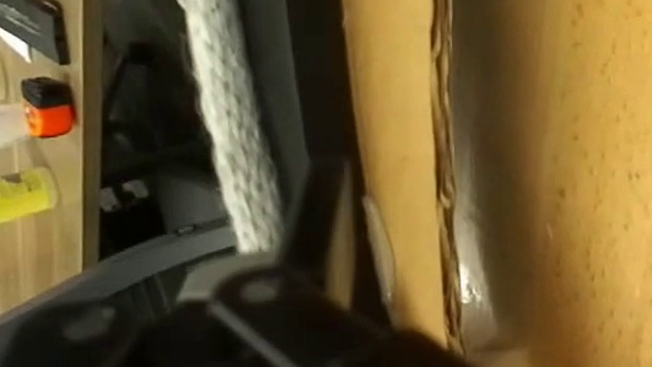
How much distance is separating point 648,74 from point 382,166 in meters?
0.085

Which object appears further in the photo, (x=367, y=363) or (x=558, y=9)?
(x=558, y=9)

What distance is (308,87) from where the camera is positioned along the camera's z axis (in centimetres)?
25.2

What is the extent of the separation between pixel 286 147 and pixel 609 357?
5.22 inches

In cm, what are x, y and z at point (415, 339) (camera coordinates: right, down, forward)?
(0.9, 1.6, 9.5)

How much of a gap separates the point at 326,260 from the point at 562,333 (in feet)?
0.708

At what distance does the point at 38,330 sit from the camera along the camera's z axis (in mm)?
107

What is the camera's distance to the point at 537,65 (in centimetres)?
29.6

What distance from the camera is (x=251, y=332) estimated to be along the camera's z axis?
11.1 cm

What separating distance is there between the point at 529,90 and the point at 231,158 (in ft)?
0.349

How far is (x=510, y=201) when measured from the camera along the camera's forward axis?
32.3cm

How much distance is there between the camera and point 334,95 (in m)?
0.257

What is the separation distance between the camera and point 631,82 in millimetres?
263

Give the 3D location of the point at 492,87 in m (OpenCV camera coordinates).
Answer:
(0.060, -0.034, 0.318)

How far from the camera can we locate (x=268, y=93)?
0.848ft

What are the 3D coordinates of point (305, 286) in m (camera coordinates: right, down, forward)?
(-0.002, 0.013, 0.112)

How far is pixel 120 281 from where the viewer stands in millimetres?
1327

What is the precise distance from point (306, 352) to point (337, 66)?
161 millimetres

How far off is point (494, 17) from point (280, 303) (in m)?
0.221
